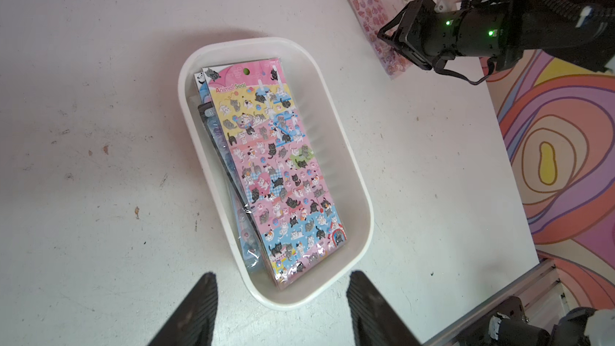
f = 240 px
Should you shift left or right to be lined up with the shallow white plastic box located at (343, 179)?
=> From what I can see, right.
please estimate depth for the shallow white plastic box located at (343, 179)
=> The camera is 29.4 cm from the shallow white plastic box located at (343, 179).
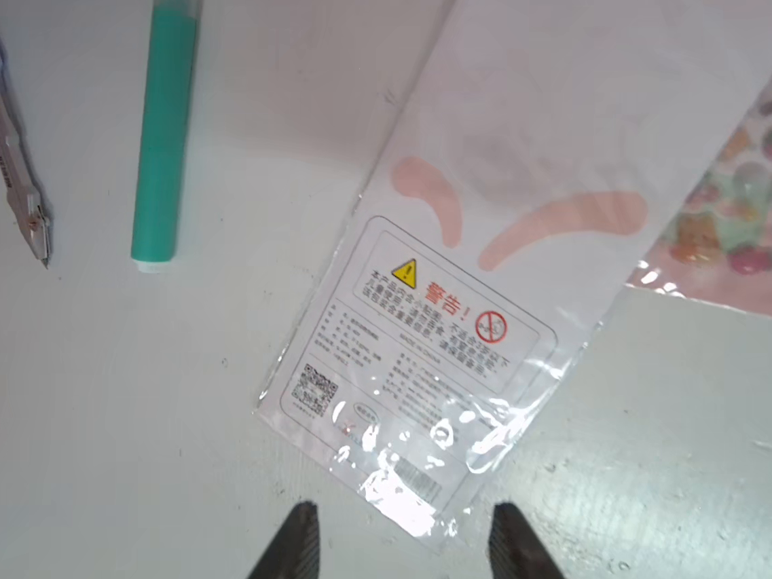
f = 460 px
Should you shift left or right to be lined up with the green pen located at (162, 107)?
=> From what I can see, left.
please estimate depth for the white-backed sheet located at (486, 193)
=> The camera is 16.5 cm from the white-backed sheet located at (486, 193).
